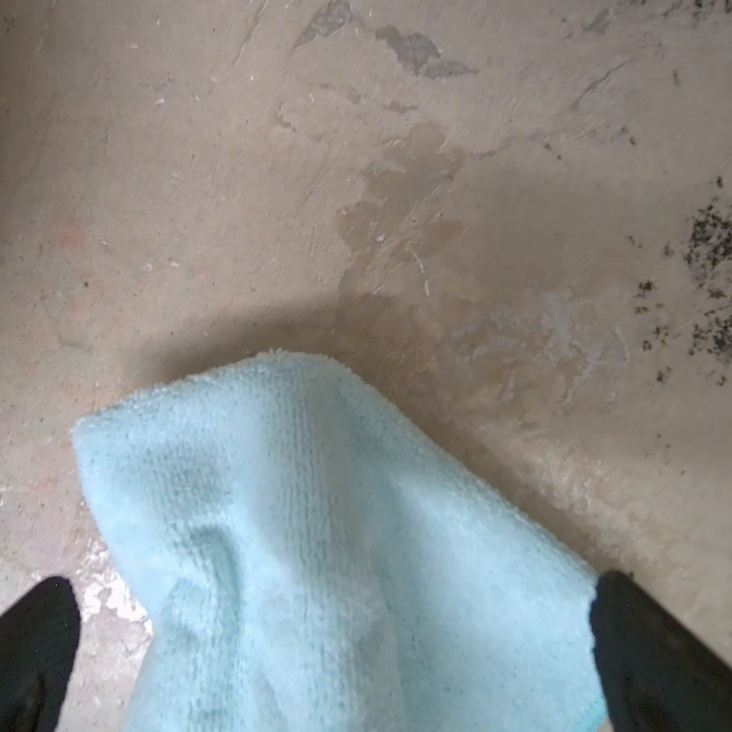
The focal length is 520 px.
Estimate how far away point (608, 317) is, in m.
0.20
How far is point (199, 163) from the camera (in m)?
0.22
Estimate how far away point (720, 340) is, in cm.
19.4
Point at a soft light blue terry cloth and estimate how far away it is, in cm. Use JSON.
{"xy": [370, 610], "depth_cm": 14.2}
